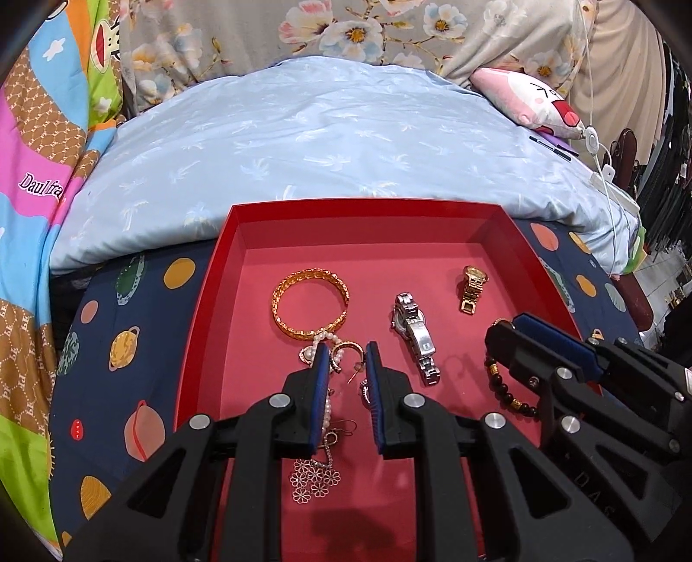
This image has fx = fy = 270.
**Now determine: the pink plush near [527, 100] or the pale blue duvet near [328, 143], which is farther from the camera?**
pink plush

**Which is the more faraway one, the red tray near [207, 311] or the gold watch near [471, 288]?**
gold watch

**Looking at this photo, what's the depth of the silver watch near [415, 333] (centimeters)? Leave out the unit.**
16.7

**Estimate the distance that separates the pink plush near [527, 100] and the red tray near [207, 311]. Measure in centimeters. Leave out the unit.**
96.0

**If I'm looking through this camera, how far away is the spot at pixel [442, 139] (centimeters)? Leave out the unit.**
35.8

**The spot at pixel [160, 107] is how far from the camera (centimeters)? Leave out the unit.**
48.7

